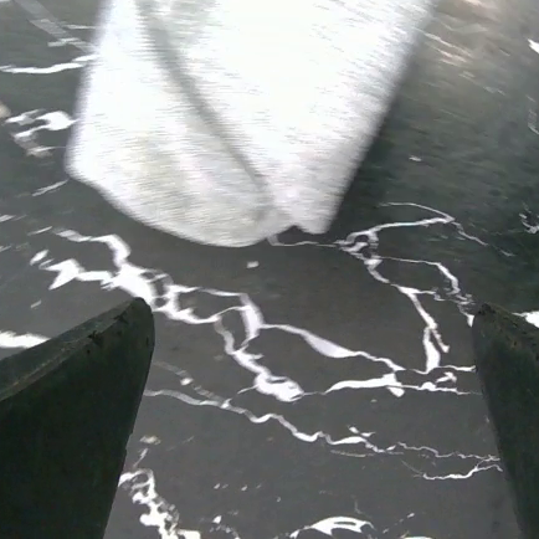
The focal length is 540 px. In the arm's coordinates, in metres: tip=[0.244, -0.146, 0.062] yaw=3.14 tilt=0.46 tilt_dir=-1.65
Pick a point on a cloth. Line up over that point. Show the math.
Cloth: pixel (257, 35)
Going straight down, the gripper lands at: (307, 237)
Gap right in the image ≈ -0.013 m
Gap up in the image ≈ 0.070 m
Image right, in the arm's axes = (cos(yaw), sin(yaw)) = (cos(3.14), sin(3.14)) = (-1.000, 0.002)
Image up, in the arm's axes = (-sin(yaw), cos(yaw)) = (-0.002, -1.000)
Move = gap right × image right + gap up × image up = -0.013 × (-1.000, 0.002) + 0.070 × (-0.002, -1.000) = (0.013, -0.070) m
Goal = tip + move = (0.244, -0.146) + (0.013, -0.070) = (0.257, -0.216) m
Length of the move = √(0.013² + (-0.070)²) = 0.071 m
Lined up before moving (within 0.02 m)? 0.071 ≥ 0.02, so no
